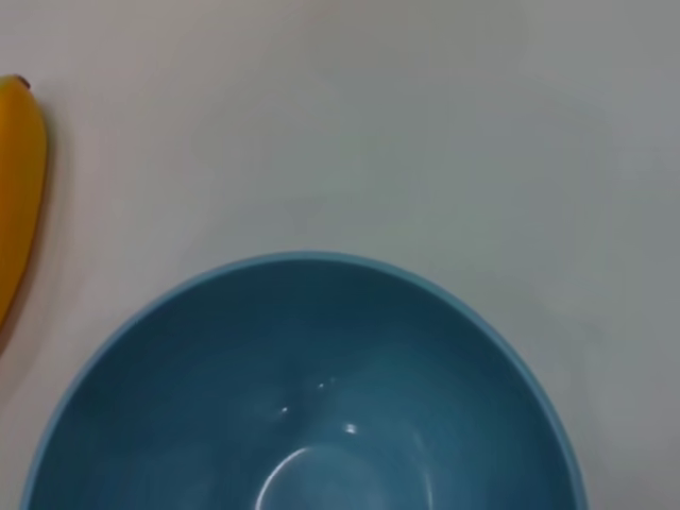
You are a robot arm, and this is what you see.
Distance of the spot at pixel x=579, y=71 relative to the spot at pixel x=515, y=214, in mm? 77mm
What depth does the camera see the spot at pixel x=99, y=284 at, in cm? 27.5cm
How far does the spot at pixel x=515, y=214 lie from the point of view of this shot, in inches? 10.2in
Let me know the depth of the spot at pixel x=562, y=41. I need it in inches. 11.6in
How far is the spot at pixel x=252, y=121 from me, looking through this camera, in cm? 29.9cm
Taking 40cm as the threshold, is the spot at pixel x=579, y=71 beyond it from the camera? No
